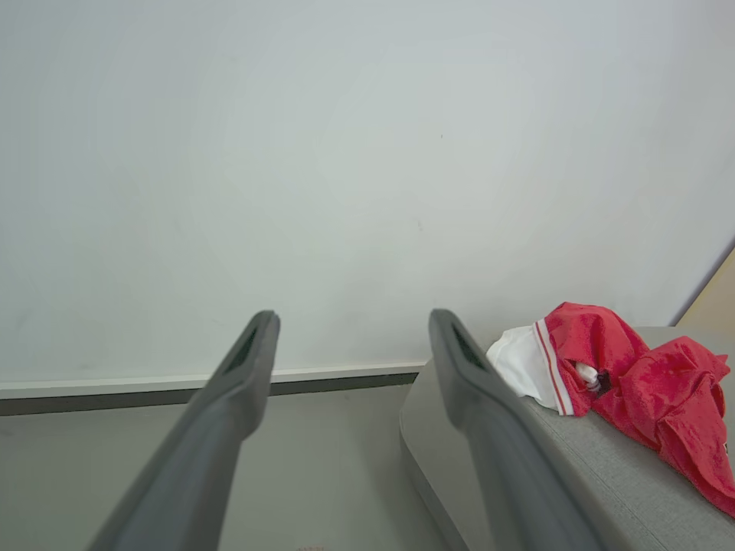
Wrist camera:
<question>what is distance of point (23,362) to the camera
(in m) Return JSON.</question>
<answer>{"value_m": 0.531}</answer>
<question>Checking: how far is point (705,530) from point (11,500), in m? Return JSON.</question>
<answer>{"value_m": 0.852}</answer>
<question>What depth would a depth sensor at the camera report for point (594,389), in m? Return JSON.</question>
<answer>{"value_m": 0.505}</answer>
